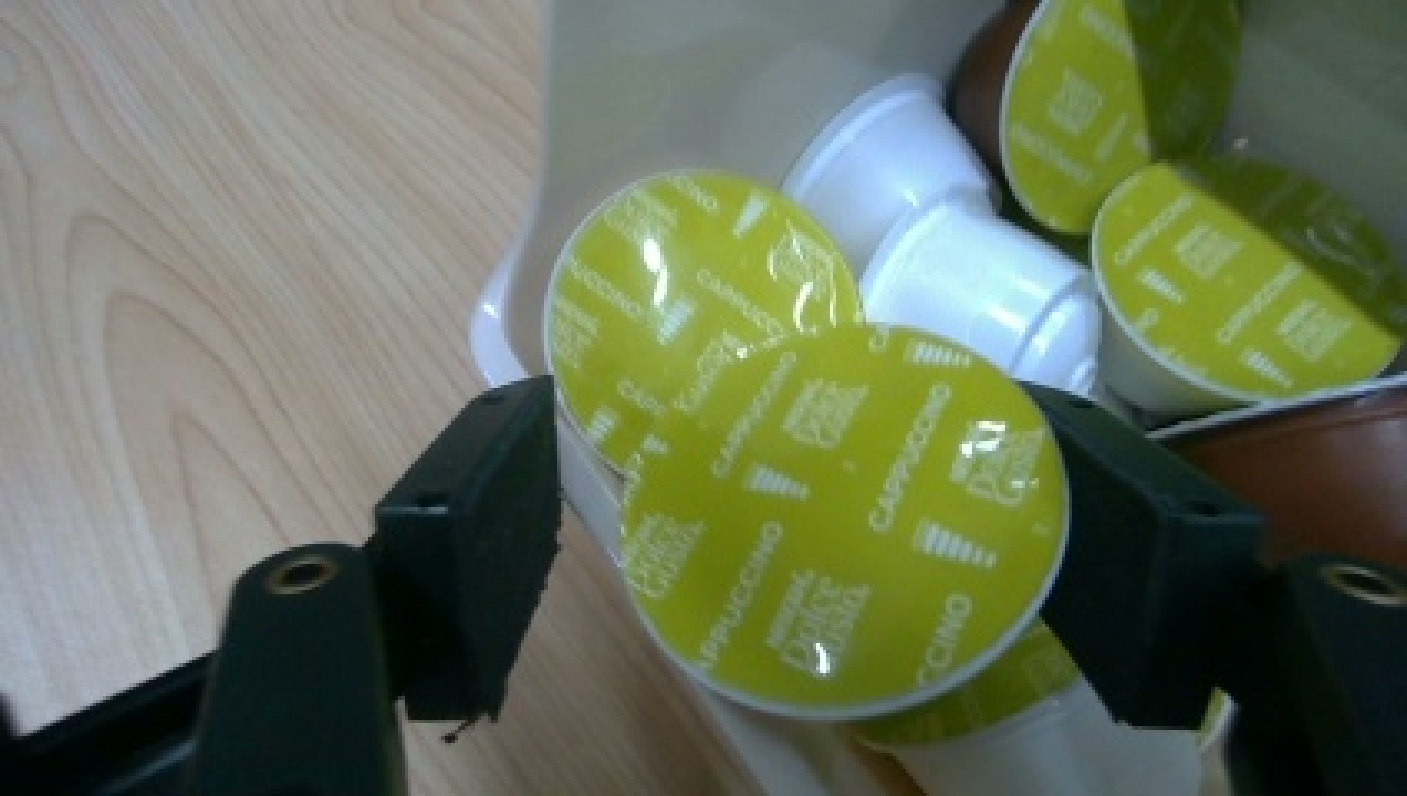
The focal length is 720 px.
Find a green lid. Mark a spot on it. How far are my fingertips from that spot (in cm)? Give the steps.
Where the fingertips would meet: at (759, 439), depth ≈ 11.2 cm
Green lid: at (841, 522), depth ≈ 8.3 cm
Ahead = object depth - fingertip depth = 8.3 - 11.2 = -2.9 cm
Right of the fingertips ≈ 0.7 cm
Down from the fingertips ≈ 0.8 cm
Straight-line distance = √(ahead² + right² + down²) = √((-2.9)² + 0.7² + 0.8²) = 3.1 cm
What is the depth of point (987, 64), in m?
0.142
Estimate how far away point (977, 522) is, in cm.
7.8
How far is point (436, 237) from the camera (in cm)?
19.6
